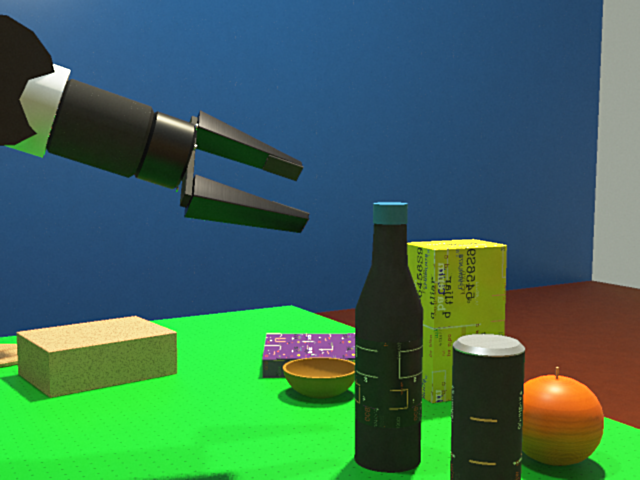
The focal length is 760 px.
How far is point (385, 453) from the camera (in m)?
0.659
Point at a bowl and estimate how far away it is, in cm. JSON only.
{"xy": [320, 369], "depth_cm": 91.7}
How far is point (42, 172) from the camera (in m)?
3.793
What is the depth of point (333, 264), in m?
4.708
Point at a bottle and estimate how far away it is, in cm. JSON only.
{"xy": [388, 352], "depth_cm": 64.9}
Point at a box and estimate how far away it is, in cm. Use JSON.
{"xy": [456, 302], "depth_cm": 84.4}
